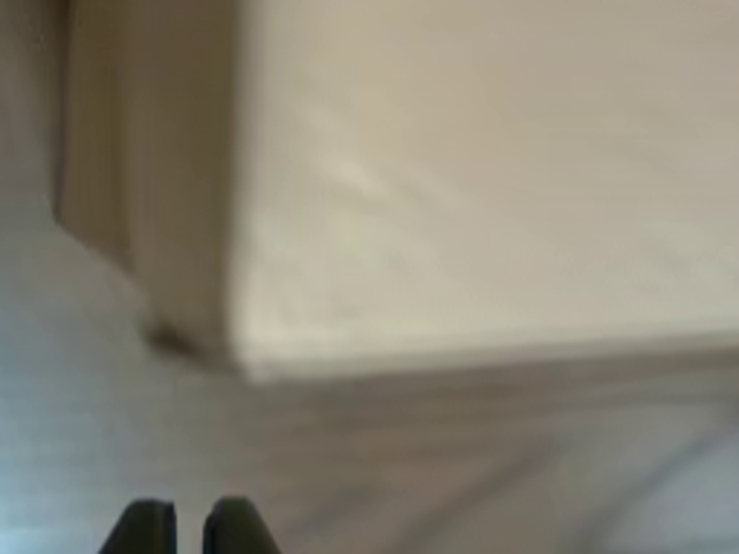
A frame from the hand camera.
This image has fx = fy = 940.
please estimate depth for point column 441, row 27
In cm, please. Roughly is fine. About 16 cm.
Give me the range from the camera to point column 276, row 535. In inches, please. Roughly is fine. The camera is 12 in from point column 276, row 535.
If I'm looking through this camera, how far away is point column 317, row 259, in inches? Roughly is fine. Its depth is about 6 in.
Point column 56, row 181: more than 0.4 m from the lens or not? Nope.
